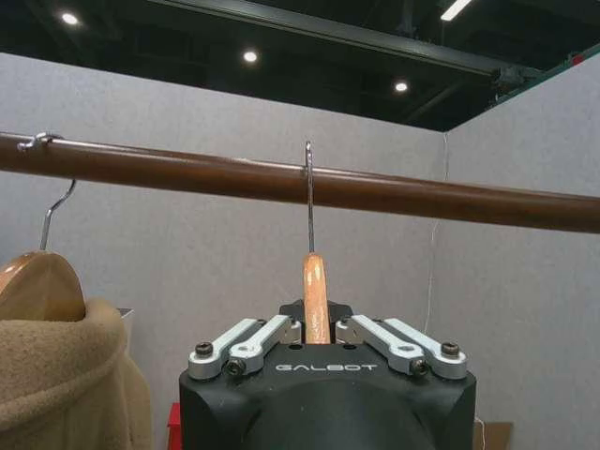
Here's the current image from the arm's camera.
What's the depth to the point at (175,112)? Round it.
About 92 cm.
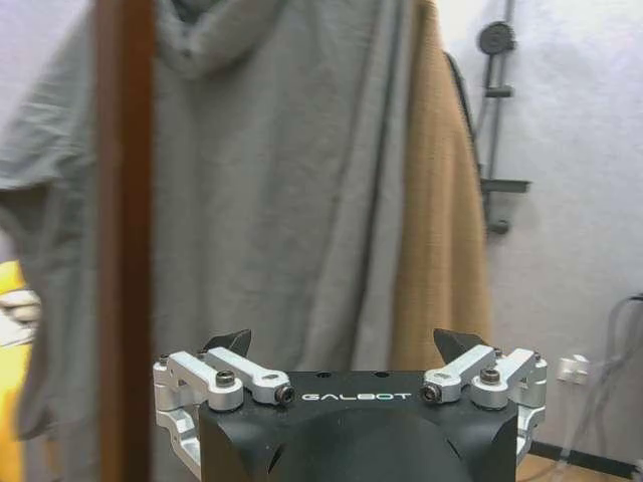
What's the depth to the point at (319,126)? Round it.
About 33 cm.
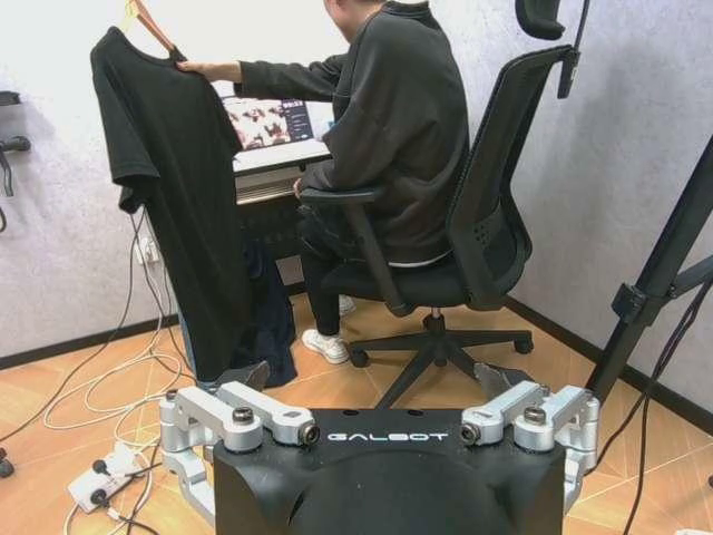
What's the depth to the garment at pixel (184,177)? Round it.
About 82 cm.
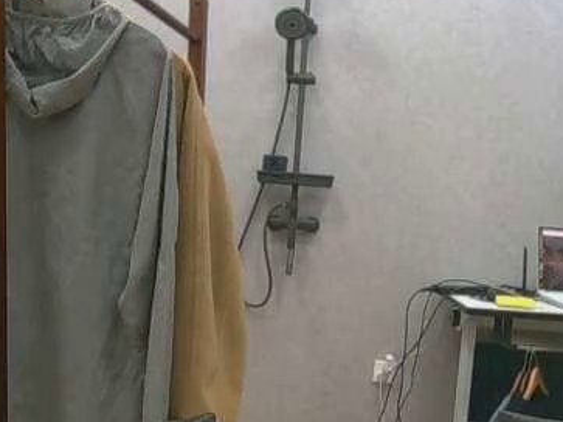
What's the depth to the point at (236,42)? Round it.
About 235 cm.
